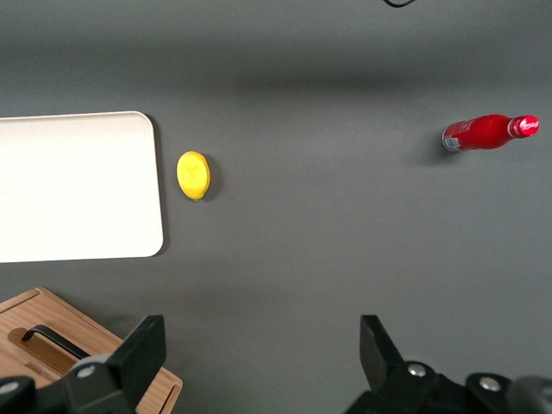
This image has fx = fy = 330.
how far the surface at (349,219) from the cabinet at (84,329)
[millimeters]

545 mm

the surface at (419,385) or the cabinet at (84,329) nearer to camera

the surface at (419,385)

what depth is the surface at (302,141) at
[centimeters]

61.6 cm

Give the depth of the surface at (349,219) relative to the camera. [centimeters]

63.3 cm

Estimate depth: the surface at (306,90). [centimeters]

60.5 cm

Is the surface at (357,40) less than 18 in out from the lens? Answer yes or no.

no

